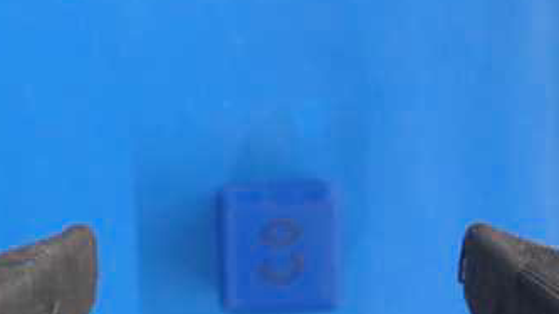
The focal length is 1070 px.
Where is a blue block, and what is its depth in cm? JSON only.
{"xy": [274, 225], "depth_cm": 32.4}
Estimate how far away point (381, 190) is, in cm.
36.8
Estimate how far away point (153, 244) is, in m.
0.37
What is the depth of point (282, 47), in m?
0.36
